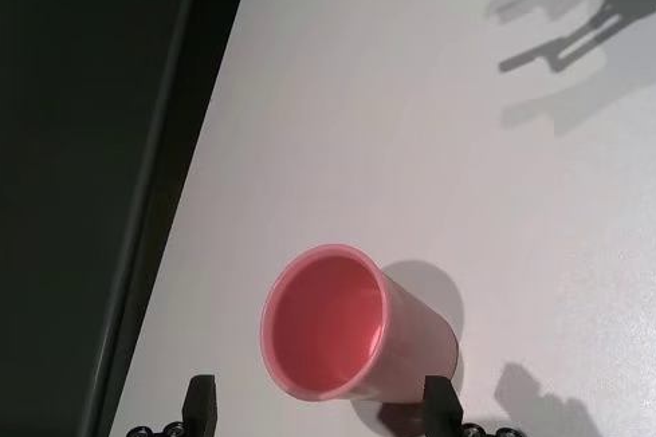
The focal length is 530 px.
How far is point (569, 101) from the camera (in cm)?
26.3
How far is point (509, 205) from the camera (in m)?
0.265
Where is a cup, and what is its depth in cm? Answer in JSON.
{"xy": [345, 335], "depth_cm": 26.1}
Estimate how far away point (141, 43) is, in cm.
102.3
